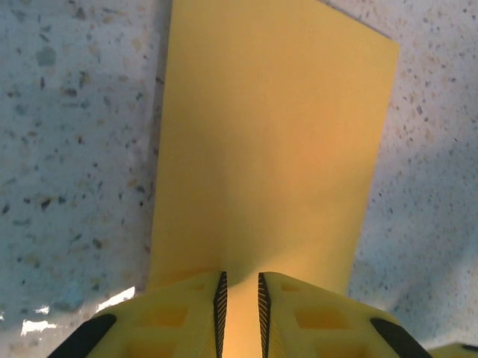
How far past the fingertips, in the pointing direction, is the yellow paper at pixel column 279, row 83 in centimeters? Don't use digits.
four centimetres
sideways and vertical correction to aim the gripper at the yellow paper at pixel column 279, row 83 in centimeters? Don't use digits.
one centimetre to the right; six centimetres up
